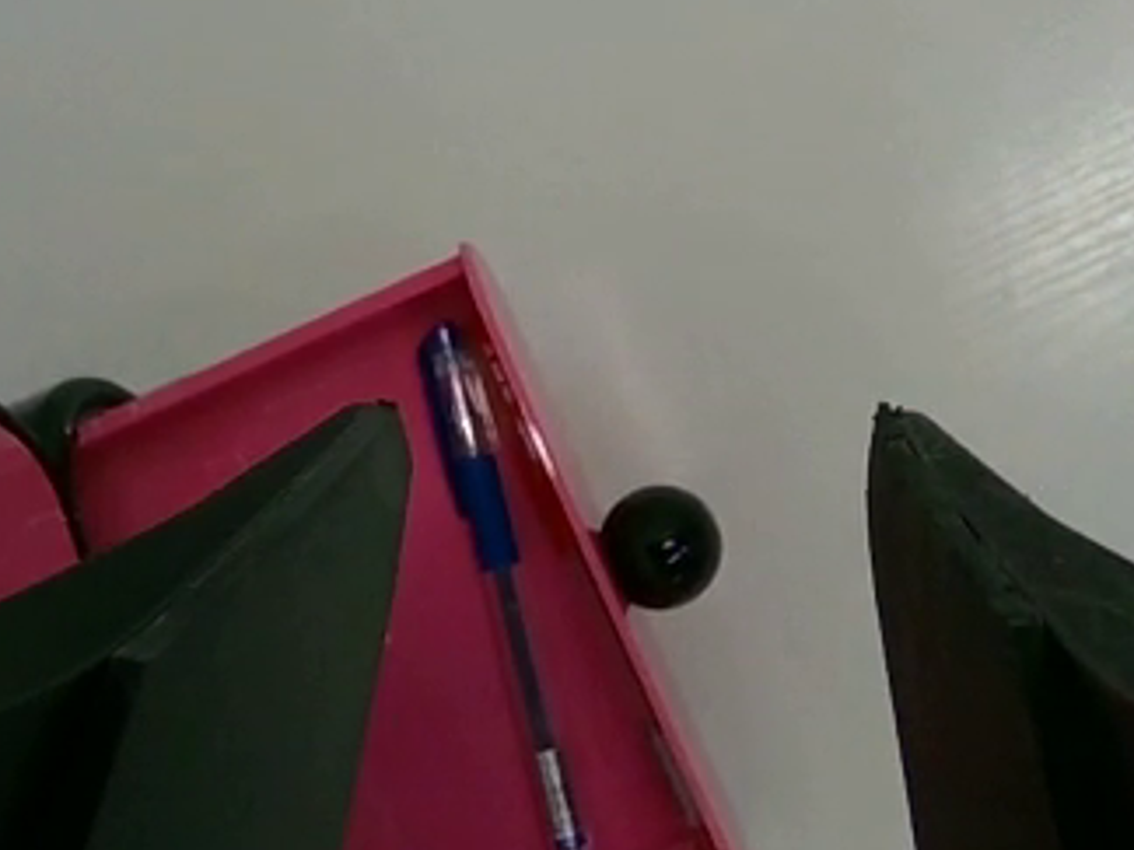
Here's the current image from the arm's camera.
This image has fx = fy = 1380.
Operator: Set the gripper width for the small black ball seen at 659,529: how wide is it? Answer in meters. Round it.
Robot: About 0.03m across.
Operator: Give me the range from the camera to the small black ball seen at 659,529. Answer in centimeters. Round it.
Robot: About 33cm.
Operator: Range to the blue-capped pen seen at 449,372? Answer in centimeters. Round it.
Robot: Roughly 35cm.
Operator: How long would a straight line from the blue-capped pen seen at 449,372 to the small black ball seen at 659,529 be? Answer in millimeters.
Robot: The distance is about 67mm.
